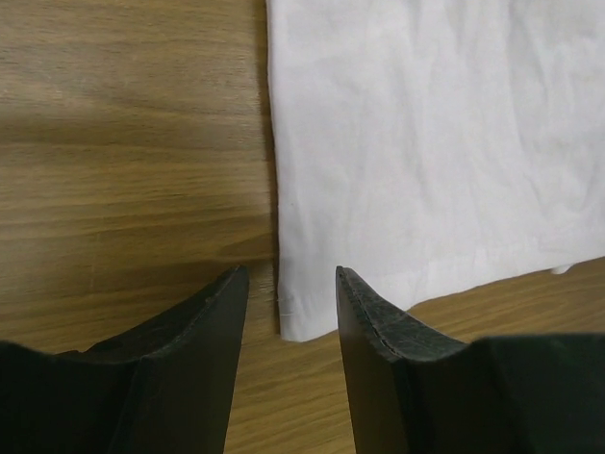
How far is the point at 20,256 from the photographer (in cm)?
12.6

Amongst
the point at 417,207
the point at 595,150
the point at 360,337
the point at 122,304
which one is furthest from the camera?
the point at 595,150

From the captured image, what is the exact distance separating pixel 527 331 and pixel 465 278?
9.2 centimetres

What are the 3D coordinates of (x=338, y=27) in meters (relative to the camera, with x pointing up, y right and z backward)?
(0.082, 0.015, -0.155)

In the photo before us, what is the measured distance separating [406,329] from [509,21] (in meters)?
0.189

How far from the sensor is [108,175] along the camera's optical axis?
0.432 feet

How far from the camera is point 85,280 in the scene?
13.6 cm

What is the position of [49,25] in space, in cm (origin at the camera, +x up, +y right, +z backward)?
(6.1, -7.7, -11.5)

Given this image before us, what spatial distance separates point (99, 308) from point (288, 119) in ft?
0.339

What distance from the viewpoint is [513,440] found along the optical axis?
0.028 meters

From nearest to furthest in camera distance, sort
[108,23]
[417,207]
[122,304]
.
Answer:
1. [108,23]
2. [122,304]
3. [417,207]

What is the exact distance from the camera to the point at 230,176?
0.492ft

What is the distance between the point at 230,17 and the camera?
13.7 centimetres

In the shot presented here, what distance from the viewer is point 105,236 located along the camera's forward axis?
13.6 cm

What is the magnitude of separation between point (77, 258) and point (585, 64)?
0.290 metres

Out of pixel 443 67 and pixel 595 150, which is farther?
pixel 595 150

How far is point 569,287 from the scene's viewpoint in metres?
0.280

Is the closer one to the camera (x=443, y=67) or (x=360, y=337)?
(x=360, y=337)

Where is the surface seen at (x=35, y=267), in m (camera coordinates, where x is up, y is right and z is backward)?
(-0.014, -0.092, -0.129)

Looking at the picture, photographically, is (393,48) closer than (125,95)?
No

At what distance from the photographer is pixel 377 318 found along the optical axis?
0.291ft

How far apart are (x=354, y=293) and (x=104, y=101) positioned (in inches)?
4.07

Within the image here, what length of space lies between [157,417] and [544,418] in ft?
0.181
